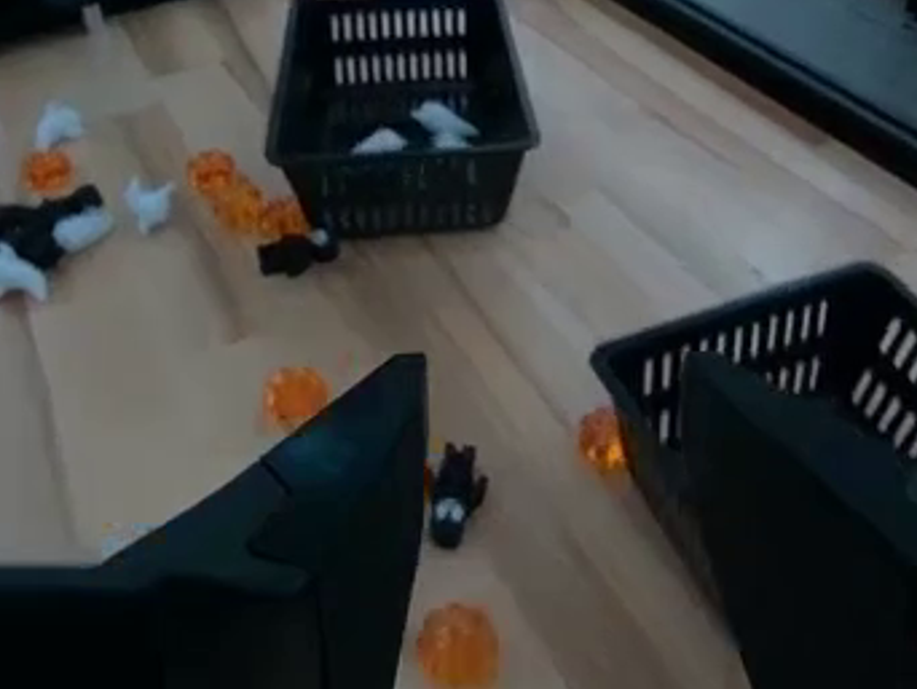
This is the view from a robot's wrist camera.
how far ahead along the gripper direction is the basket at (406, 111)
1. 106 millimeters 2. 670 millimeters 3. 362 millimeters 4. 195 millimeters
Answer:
3
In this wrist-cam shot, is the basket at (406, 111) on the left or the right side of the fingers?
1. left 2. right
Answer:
1
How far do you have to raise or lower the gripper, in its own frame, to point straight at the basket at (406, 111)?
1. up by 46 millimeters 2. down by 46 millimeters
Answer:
2
